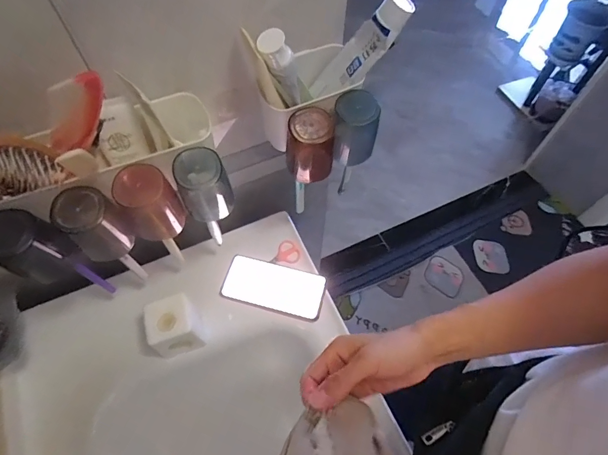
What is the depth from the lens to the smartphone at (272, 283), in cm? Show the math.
Edge pixels: (226, 273), (322, 300)
True size across the line of sight: about 16.3 cm
Size in pixels = sqrt((322 - 226)^2 + (300 - 273)^2) = 100 px
Focal length: about 380 px
Distance = focal length * true size / size in pixels = 380 * 16.3 / 100 = 61.9 cm
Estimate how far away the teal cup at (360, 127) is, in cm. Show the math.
Edge pixels: (357, 89), (356, 165)
True size across the line of sight: about 9.9 cm
Size in pixels = sqrt((357 - 356)^2 + (165 - 89)^2) = 76 px
Distance = focal length * true size / size in pixels = 380 * 9.9 / 76 = 49.5 cm
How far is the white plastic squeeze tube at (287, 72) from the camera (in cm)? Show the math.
Edge pixels: (264, 30), (298, 104)
True size across the line of sight: about 8.9 cm
Size in pixels = sqrt((298 - 264)^2 + (104 - 30)^2) = 81 px
Distance = focal length * true size / size in pixels = 380 * 8.9 / 81 = 41.8 cm
